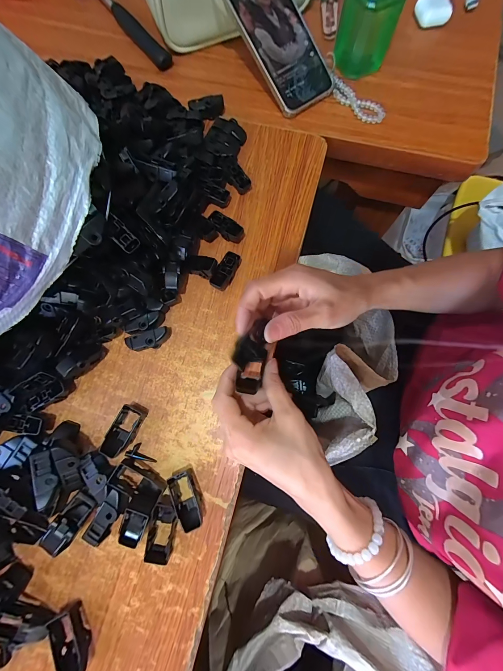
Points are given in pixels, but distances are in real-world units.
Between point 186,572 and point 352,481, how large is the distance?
231mm

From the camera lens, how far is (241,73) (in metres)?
0.388

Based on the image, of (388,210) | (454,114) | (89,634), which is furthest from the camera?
(388,210)

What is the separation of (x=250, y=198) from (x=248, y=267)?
95 millimetres

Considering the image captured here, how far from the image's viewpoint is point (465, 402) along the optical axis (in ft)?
0.735

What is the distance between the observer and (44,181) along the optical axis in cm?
21.1

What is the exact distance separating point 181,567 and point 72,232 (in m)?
0.323

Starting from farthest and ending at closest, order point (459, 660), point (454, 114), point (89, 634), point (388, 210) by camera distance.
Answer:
point (388, 210), point (454, 114), point (89, 634), point (459, 660)

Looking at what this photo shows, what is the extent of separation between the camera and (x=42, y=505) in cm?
24.5

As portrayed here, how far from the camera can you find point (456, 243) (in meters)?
0.634

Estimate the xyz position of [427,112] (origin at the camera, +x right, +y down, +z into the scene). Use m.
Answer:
(0.236, -0.299, 0.364)

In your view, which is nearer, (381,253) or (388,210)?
(381,253)

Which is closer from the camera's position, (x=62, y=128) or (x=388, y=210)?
(x=62, y=128)

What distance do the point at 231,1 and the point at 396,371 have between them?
490mm

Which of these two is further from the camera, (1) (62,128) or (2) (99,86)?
(2) (99,86)

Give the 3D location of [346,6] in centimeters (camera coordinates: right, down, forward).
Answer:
(11.6, -40.1, 33.2)

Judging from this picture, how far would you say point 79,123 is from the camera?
234 millimetres

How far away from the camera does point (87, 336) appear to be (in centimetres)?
29.6

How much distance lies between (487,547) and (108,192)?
0.411m

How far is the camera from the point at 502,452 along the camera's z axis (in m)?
0.196

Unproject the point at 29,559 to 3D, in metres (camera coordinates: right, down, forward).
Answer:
(-0.217, 0.218, 0.266)

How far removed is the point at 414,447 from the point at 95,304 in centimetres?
34.6

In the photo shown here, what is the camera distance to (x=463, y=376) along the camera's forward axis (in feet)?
0.778
